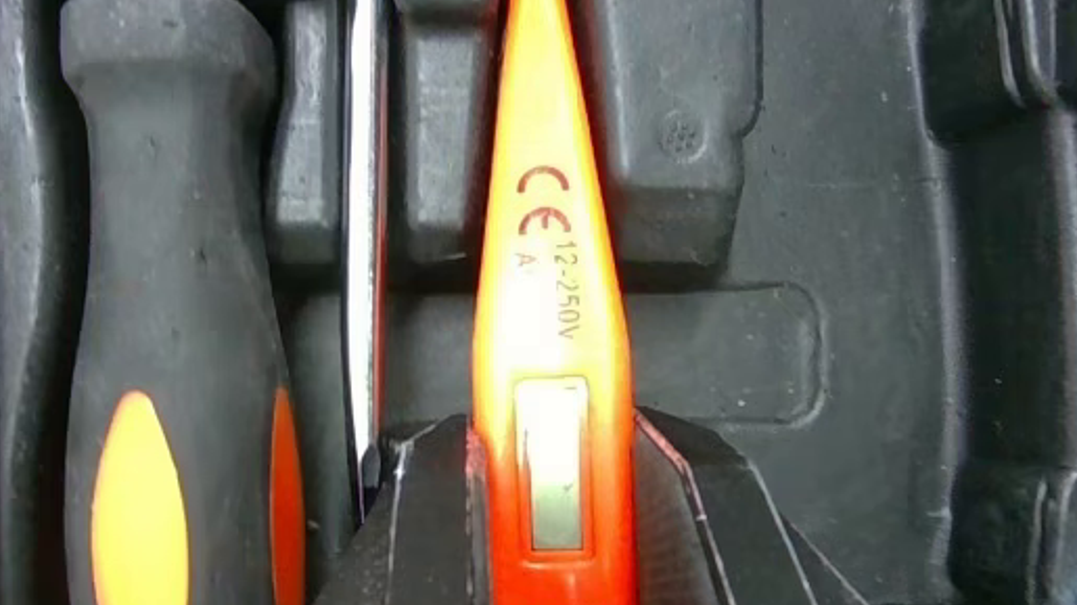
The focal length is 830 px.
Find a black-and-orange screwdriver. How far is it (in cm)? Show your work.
Position in the image: (174, 419)
Opposite edges: (71, 391), (286, 384)
Apparent span = sqrt((286 - 71)^2 + (391 - 384)^2) = 215 px
Physical span ≈ 2.1 cm
Depth = focal length * physical span / apparent span = 830 * 2.1 / 215 = 8.1 cm
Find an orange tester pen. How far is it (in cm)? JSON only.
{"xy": [546, 210], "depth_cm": 9.3}
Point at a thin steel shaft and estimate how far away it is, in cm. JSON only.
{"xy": [364, 210], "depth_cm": 9.2}
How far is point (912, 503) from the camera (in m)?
0.11
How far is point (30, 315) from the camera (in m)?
0.09
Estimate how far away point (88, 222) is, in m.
0.09
